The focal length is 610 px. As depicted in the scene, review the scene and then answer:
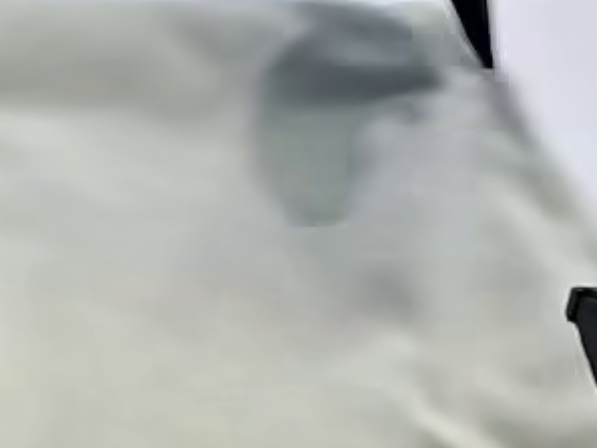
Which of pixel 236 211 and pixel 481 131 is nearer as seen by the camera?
pixel 236 211

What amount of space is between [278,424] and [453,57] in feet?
0.59

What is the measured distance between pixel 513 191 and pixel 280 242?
117mm

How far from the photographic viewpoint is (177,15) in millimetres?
201

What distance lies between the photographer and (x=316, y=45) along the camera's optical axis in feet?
0.76

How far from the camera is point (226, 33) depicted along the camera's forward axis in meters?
0.21

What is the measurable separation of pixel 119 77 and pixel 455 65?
14.9cm

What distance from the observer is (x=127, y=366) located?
15.0cm

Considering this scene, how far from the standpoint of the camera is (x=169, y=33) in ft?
0.64

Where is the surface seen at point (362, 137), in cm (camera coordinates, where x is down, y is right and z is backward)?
(-3.1, 2.3, -22.5)

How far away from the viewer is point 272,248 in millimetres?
187

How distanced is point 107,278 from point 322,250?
0.07 metres

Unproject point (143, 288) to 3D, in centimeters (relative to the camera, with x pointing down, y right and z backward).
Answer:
(1.7, -4.1, -16.0)

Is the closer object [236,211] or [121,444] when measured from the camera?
[121,444]

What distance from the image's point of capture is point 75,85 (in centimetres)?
17.2

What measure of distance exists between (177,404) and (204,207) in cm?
5.8

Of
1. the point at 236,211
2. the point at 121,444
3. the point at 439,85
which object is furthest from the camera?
the point at 439,85

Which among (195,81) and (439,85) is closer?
(195,81)

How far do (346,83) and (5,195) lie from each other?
129mm

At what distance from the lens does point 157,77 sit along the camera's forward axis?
18.8 cm

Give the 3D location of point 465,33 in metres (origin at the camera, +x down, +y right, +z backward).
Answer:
(-0.072, 0.063, -0.237)

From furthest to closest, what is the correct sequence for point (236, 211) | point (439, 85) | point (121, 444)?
point (439, 85) > point (236, 211) > point (121, 444)

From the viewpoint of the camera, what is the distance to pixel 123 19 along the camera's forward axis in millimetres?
189
